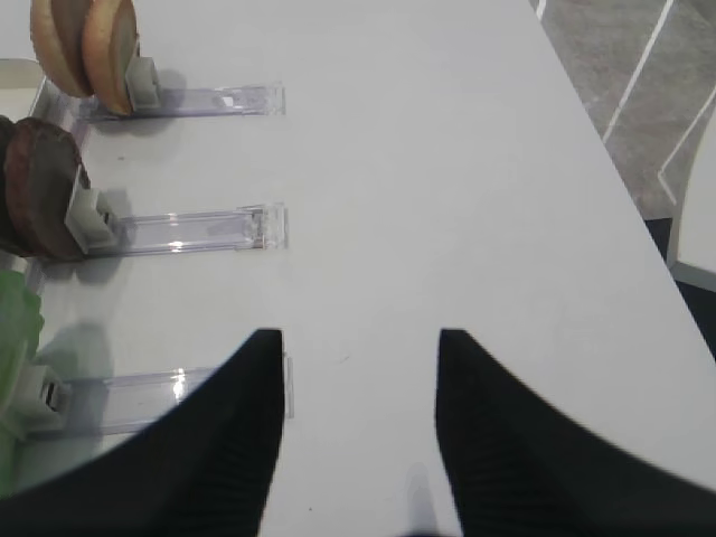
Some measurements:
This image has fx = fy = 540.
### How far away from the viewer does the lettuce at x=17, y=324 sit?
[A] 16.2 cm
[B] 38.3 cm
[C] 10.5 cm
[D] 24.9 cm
D

